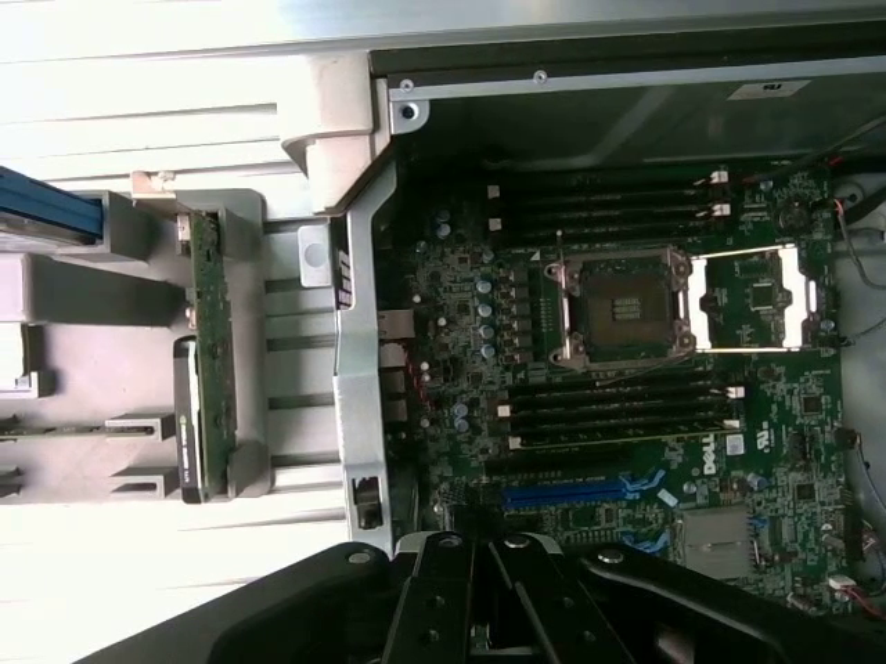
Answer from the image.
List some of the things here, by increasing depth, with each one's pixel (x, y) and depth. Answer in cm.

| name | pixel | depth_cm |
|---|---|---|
| blue computer component | [33, 202] | 27.0 |
| green computer motherboard | [647, 358] | 35.4 |
| blue computer component | [623, 487] | 35.5 |
| blue computer component | [652, 547] | 35.5 |

